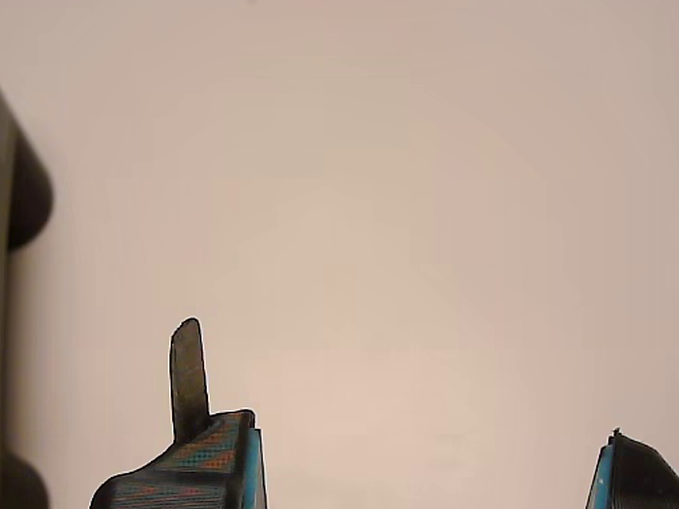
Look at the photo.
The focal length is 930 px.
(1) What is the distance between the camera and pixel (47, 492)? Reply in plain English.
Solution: In camera coordinates, pixel (47, 492) has a depth of 0.279 meters.
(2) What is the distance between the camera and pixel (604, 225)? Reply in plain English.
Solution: In camera coordinates, pixel (604, 225) has a depth of 0.310 meters.
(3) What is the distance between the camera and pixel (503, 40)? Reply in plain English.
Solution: In camera coordinates, pixel (503, 40) has a depth of 0.346 meters.
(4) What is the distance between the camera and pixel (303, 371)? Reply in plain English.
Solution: In camera coordinates, pixel (303, 371) has a depth of 0.294 meters.
